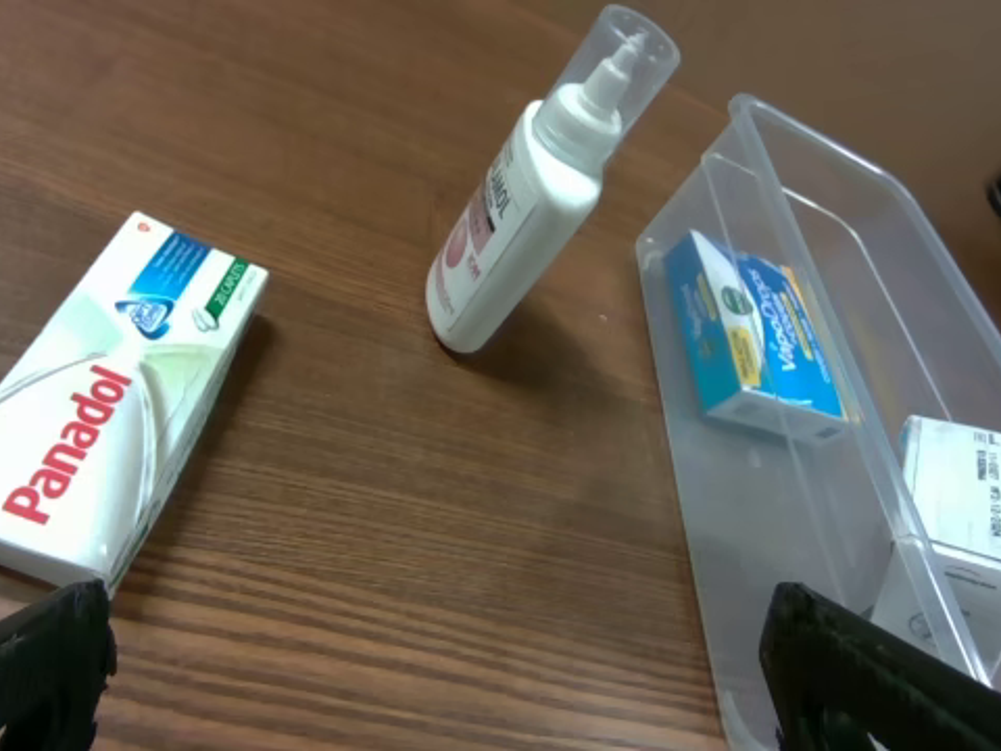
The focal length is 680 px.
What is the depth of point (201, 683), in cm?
18.8
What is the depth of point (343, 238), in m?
0.311
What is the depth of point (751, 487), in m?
0.271
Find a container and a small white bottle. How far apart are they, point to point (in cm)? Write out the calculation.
Container: pixel (799, 512), depth ≈ 24.6 cm
Small white bottle: pixel (534, 199), depth ≈ 23.3 cm
Difference across the image ≈ 14.8 cm
Depth difference = 24.6 - 23.3 = 1.3 cm
Straight-line distance = √(difference across the image² + depth difference²) = √(14.8² + 1.3²) = 14.9 cm
